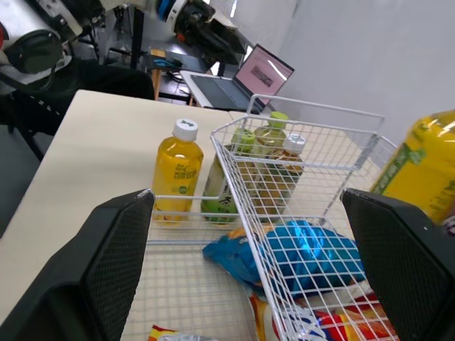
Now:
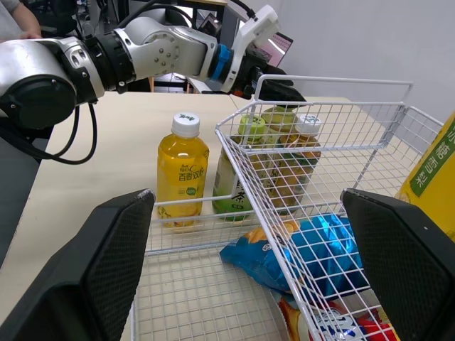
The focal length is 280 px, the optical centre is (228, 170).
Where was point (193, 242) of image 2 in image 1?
[179, 238]
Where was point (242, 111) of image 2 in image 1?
[235, 122]
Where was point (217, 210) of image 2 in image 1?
[204, 211]
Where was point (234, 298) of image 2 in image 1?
[211, 290]
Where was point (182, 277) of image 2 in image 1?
[165, 267]
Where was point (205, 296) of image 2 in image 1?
[184, 286]
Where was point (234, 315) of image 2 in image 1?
[209, 304]
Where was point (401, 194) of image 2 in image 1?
hidden
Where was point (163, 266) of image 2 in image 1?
[149, 255]
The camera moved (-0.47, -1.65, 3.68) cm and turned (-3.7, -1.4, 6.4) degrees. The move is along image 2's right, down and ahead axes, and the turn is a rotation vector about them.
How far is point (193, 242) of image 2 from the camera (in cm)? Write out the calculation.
Same point in image 1: (179, 238)
Lens distortion: small
Without the rotation = (179, 238) rotated by (3.7, 1.4, -6.4) degrees = (193, 223)
Disparity in y = 223 - 242 = -19 px
Pixels from centre = 223 - 170 = 53 px
Depth = (focal length × move down - pixels from centre × move ahead) / disparity = (280 × (-1.65) - 53 × 3.68) / (-19) = (-462 - 195.04) / (-19) = -657.04 / (-19) = 34.6 cm
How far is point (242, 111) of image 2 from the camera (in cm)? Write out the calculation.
Same point in image 1: (235, 122)
Lens distortion: small
Without the rotation = (235, 122) rotated by (3.7, 1.4, -6.4) degrees = (235, 102)
Disparity in y = 102 - 111 = -9 px, too small to triangulate
Depth by eye ≈ 24.9 cm
